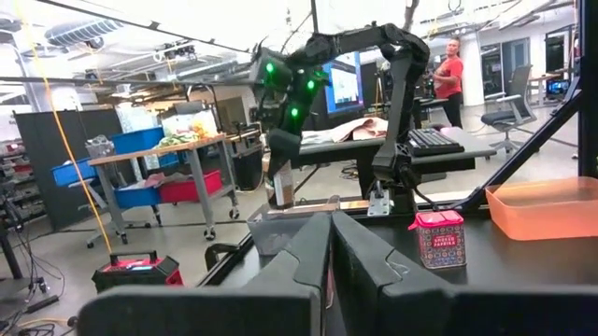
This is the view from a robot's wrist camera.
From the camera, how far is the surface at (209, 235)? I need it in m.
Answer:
That's 3.130 m.
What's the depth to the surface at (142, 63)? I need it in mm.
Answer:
Roughly 5075 mm from the viewpoint.
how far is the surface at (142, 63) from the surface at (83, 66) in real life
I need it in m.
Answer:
My estimate is 0.921 m.
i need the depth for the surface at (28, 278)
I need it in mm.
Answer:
That's 2679 mm.
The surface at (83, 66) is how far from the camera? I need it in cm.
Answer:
Roughly 493.5 cm from the viewpoint.
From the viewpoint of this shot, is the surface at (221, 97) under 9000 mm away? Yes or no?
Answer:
Yes
